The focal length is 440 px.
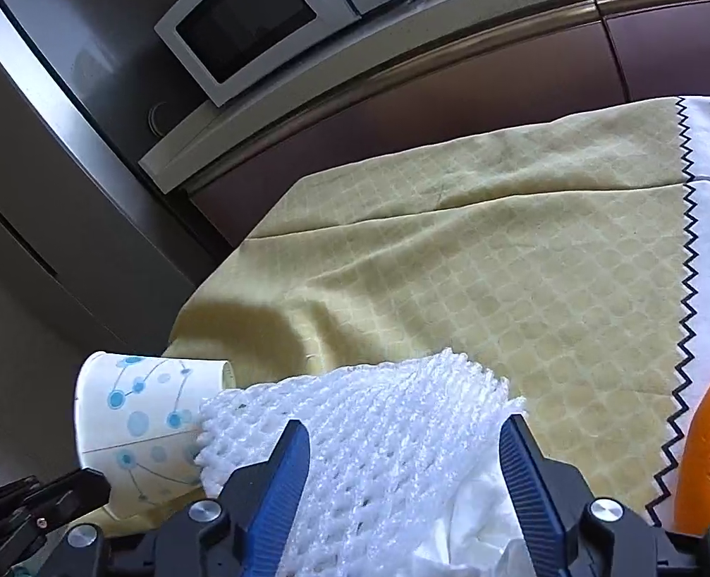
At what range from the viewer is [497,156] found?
0.856 ft

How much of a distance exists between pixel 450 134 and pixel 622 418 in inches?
18.73

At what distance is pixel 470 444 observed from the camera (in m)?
0.120

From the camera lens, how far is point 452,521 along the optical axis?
0.107 metres

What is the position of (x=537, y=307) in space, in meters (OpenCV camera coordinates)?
(0.076, 0.007, 0.170)

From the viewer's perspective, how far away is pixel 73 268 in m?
0.925

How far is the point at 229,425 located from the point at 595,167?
214mm

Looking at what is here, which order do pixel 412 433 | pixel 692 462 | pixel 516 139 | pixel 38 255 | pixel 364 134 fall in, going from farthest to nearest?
pixel 38 255
pixel 364 134
pixel 516 139
pixel 412 433
pixel 692 462

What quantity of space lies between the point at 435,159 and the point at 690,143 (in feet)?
0.606

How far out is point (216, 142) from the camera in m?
0.648

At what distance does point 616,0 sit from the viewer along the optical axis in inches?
12.81

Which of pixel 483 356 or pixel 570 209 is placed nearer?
pixel 483 356

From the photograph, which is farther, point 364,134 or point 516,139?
point 364,134

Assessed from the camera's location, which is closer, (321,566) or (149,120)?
(321,566)

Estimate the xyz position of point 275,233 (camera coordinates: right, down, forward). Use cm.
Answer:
(-7.1, -4.9, 38.0)

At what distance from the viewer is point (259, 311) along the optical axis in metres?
0.268

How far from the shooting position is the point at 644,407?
0.378 feet

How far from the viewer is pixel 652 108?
195 millimetres

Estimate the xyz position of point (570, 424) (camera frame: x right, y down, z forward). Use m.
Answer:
(0.072, 0.045, 0.128)

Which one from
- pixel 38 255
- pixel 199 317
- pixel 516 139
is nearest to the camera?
pixel 516 139

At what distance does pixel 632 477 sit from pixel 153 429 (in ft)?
0.619

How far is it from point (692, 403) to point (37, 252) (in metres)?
1.297

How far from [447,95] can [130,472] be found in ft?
1.646
